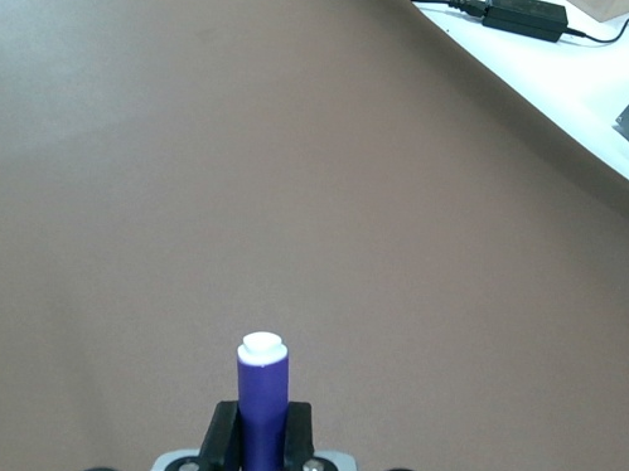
Tell me: the point at (194, 359) or the purple pen located at (262, 425), which is nearer the camera?
(1) the point at (194, 359)
(2) the purple pen located at (262, 425)
(2)
Camera distance of the point at (504, 456)?
(1) 335 millimeters
(2) 205 millimeters
(1)
What's the camera's distance to the point at (214, 214)?
(1) 68 millimeters
(2) 418 millimeters
(3) 228 millimeters
(4) 125 millimeters
(2)
Need the closer of the point at (165, 71) and the point at (66, 190) to the camera.
(1) the point at (165, 71)
(2) the point at (66, 190)
(2)
Estimate, in the real 3D scene, the distance from the purple pen located at (262, 425) to the point at (194, 359).
(1) 965 millimeters
(2) 451 millimeters
(3) 99 millimeters
(4) 211 millimeters
(4)
I want to know how far the point at (231, 203) is from the camera.
(1) 878 millimeters
(2) 427 millimeters
(3) 612 millimeters
(4) 298 millimeters
(2)
Work out how far the point at (590, 255) is from the camera's viewpoint.
(1) 697 millimeters
(2) 295 millimeters
(3) 453 millimeters
(3)
